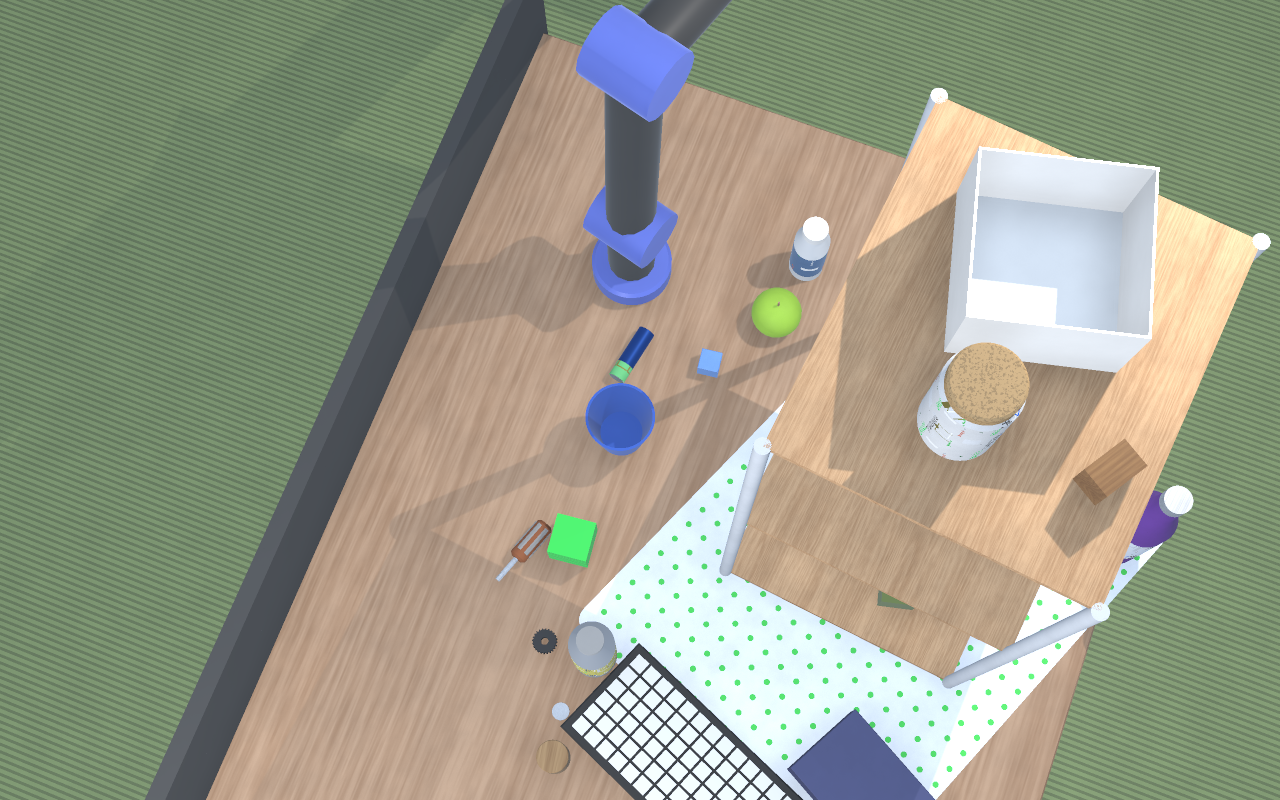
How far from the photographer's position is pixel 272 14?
8.905 ft

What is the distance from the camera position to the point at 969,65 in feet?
8.794

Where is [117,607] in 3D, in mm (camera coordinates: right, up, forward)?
(-819, -325, 2447)

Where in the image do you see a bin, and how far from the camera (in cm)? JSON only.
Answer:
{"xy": [1054, 258], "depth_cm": 125.7}

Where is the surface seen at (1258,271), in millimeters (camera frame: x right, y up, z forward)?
(1022, 212, 2580)

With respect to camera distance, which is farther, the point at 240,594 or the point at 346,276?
the point at 346,276

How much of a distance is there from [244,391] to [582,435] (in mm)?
881

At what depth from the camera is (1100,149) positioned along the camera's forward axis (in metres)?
2.638

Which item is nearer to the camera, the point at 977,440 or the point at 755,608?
the point at 977,440

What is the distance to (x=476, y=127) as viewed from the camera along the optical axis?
1858 millimetres

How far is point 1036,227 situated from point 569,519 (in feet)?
2.372

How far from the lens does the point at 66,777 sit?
7.810 ft

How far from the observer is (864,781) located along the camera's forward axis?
1.716m

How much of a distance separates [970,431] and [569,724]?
795mm

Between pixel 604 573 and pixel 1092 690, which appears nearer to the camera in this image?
pixel 604 573

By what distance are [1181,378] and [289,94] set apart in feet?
6.040

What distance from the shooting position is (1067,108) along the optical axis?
2.658m

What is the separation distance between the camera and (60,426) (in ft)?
8.281

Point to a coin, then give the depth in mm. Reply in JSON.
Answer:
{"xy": [560, 711], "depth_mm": 1784}
